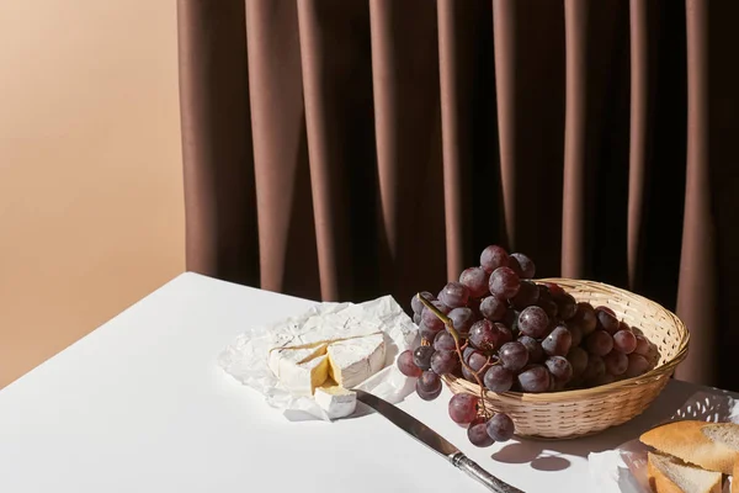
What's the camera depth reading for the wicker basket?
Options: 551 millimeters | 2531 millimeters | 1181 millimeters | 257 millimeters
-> 1181 millimeters
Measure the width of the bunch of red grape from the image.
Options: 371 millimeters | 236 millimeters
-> 236 millimeters
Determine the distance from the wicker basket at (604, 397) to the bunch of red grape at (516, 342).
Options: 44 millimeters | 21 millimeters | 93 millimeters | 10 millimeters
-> 93 millimeters
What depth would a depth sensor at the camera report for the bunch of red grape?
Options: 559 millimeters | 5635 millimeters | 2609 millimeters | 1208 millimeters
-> 1208 millimeters
